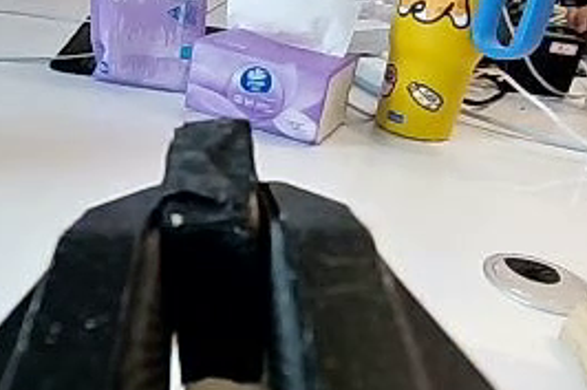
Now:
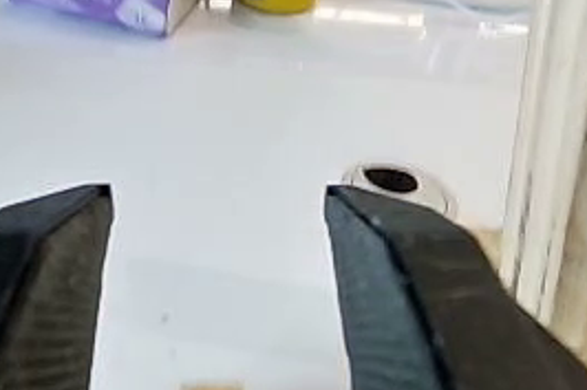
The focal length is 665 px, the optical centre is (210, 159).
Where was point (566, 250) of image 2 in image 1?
out of view
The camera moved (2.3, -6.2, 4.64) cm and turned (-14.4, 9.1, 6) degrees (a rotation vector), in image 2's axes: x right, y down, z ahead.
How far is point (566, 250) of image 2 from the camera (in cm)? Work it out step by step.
Same point in image 1: out of view, so can't triangulate
Depth by eye ≈ 21.4 cm
